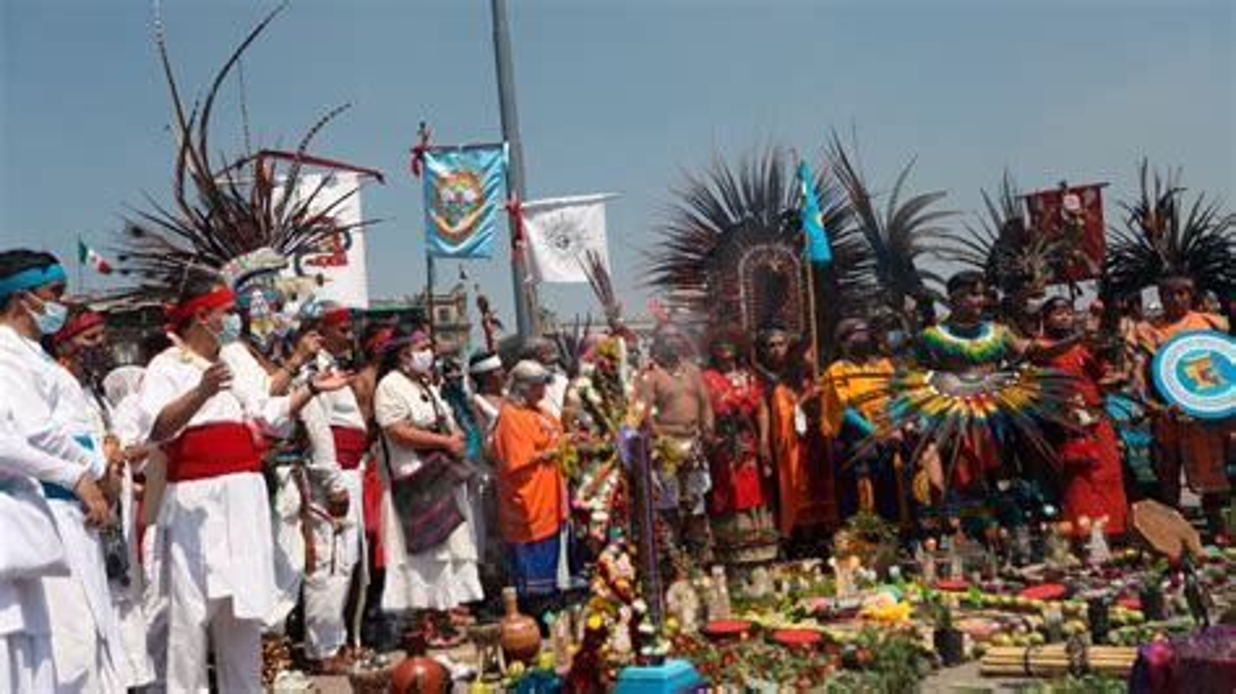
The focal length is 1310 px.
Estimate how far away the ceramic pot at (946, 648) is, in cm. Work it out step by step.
Edge pixels: (948, 627), (948, 666)
Actual span ≈ 18.6 cm
Span in the image = 666 − 627 = 39 px
Depth = focal length × actual span / span in the image = 1310 × 18.6 / 39 = 624.8 cm
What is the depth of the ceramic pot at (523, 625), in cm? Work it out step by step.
Edge pixels: (513, 587), (509, 661)
Actual span ≈ 35.9 cm
Span in the image = √((513 − 509)² + (661 − 587)²) = 74 px
Depth = focal length × actual span / span in the image = 1310 × 35.9 / 74 = 635.5 cm
